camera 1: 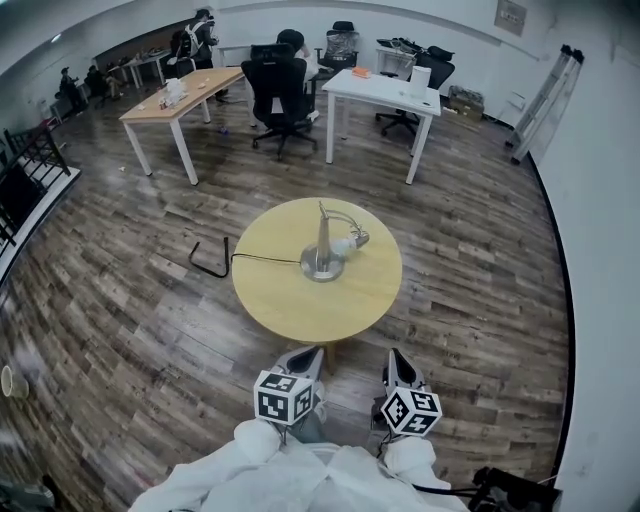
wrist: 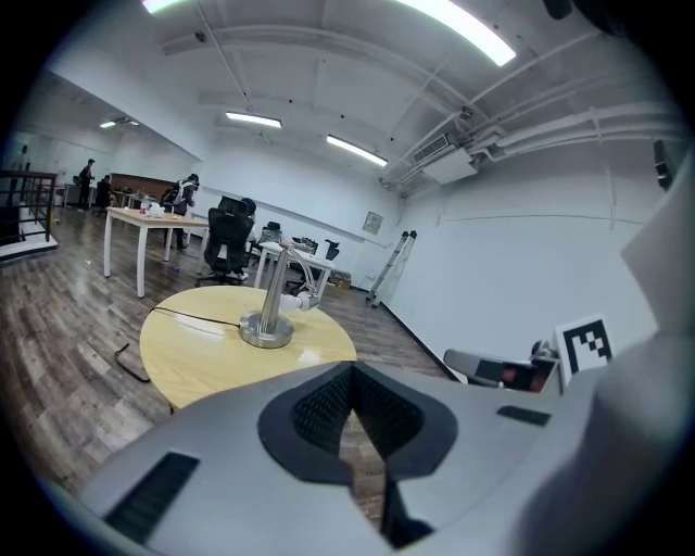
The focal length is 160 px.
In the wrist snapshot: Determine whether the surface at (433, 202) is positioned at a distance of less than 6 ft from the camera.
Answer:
no
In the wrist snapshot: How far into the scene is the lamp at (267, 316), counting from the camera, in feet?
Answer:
1.3 ft
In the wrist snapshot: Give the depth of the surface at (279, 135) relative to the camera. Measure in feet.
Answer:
10.4 ft
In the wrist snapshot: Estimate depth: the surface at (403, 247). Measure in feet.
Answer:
11.5 ft
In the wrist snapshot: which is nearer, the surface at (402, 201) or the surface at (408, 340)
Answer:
the surface at (408, 340)
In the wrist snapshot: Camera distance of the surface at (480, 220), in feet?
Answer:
6.4 ft
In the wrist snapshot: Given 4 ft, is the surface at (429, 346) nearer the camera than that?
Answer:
no
